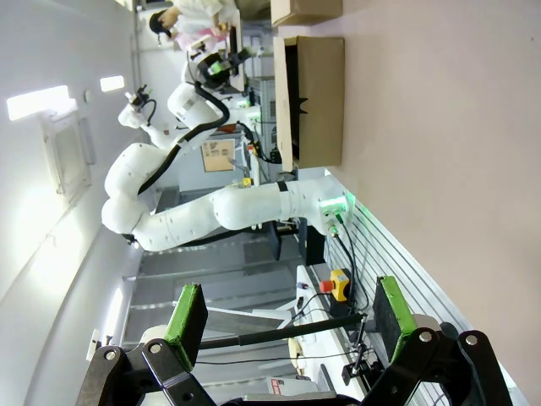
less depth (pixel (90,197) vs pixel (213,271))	pixel (90,197)
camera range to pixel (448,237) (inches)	12
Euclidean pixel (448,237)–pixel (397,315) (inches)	10
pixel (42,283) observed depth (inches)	72
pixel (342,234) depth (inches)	36
